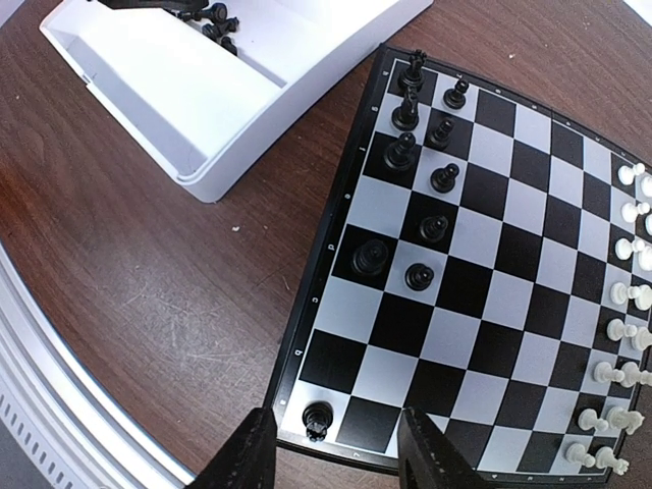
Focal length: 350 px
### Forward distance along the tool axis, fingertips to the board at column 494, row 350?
8.3 cm

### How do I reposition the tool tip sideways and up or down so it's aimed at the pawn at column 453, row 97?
8.0 cm to the right and 9.2 cm up

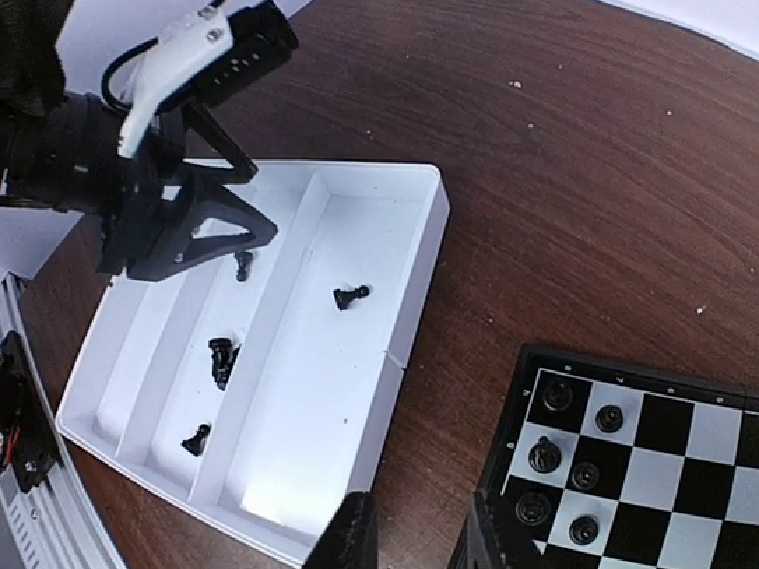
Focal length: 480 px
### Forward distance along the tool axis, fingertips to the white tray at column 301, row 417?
16.9 cm

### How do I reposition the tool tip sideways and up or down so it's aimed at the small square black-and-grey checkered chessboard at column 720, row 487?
16.6 cm to the right and 10.9 cm down

